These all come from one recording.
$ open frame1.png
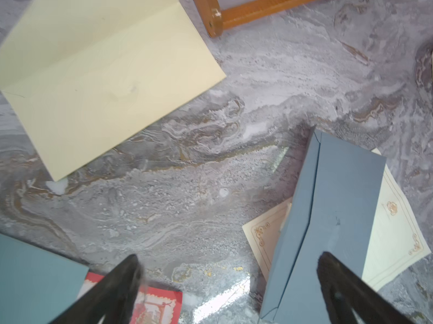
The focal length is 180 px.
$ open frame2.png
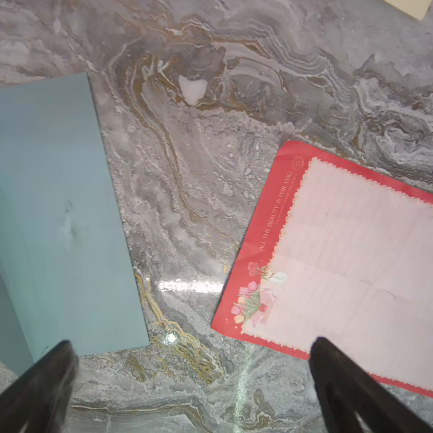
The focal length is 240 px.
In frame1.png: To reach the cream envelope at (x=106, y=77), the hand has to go left.
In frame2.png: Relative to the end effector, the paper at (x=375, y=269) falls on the right.
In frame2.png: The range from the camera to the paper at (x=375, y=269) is 21.5 cm.
